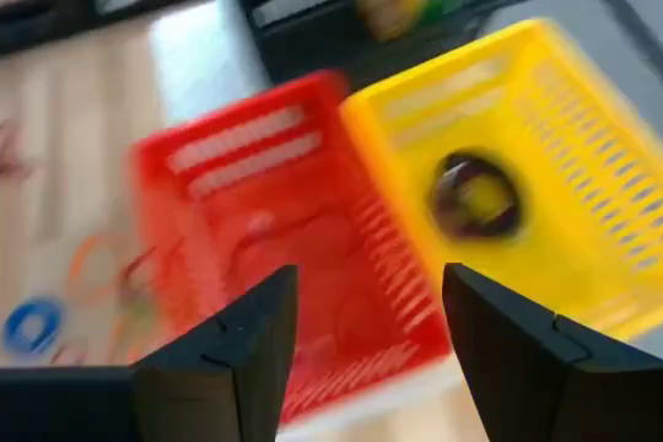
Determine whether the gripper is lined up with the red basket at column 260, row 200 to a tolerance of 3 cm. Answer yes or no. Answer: No.
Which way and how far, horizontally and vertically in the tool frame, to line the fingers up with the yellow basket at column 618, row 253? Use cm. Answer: Right by 13.7 cm; down by 3.6 cm.
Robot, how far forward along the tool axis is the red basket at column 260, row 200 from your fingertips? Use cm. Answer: 13.8 cm.
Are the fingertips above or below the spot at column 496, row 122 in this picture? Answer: Below.
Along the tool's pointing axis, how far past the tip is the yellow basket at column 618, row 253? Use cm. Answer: 9.6 cm.
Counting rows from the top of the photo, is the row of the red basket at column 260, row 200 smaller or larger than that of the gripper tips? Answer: Smaller.
